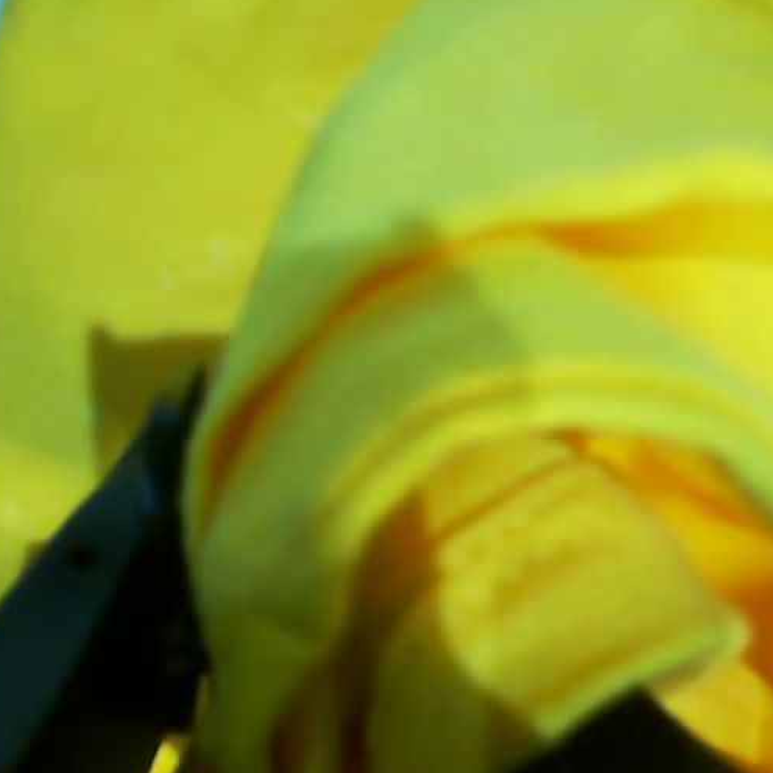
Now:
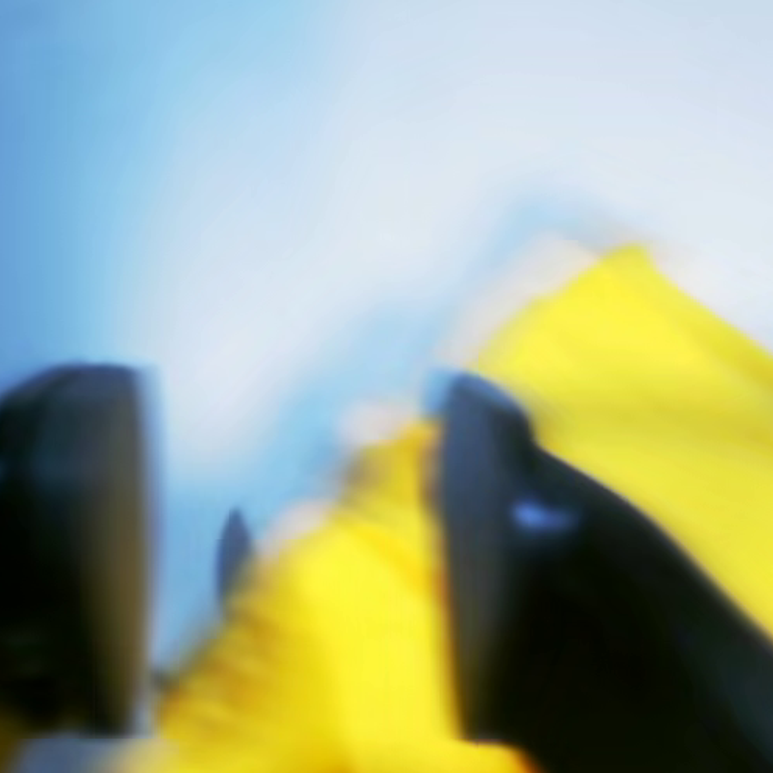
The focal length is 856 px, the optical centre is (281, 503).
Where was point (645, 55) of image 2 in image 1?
out of view
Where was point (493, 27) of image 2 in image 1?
out of view
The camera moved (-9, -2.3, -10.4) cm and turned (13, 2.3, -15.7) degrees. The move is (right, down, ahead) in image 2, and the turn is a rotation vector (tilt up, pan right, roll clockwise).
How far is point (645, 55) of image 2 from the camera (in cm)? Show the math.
Match in image 1: out of view, so can't triangulate
Depth ≈ 28.0 cm
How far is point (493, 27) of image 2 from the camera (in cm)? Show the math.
Match in image 1: out of view, so can't triangulate
Depth ≈ 28.7 cm
